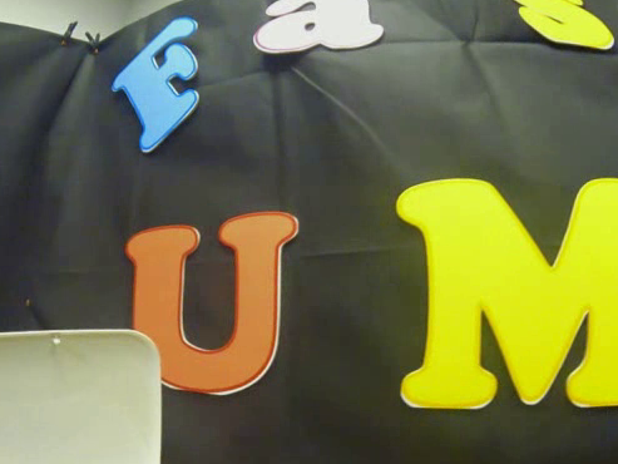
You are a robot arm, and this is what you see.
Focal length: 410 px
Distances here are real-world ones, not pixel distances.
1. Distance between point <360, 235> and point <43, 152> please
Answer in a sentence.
The Euclidean distance from point <360, 235> to point <43, 152> measures 80.6 cm.
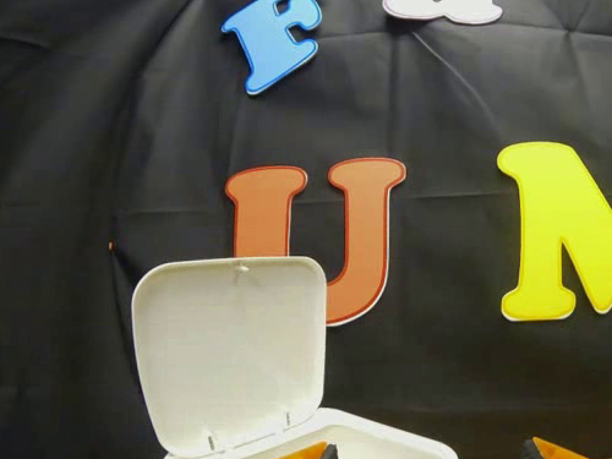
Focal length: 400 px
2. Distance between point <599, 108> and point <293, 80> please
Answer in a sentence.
The Euclidean distance from point <599, 108> to point <293, 80> measures 53.8 cm.
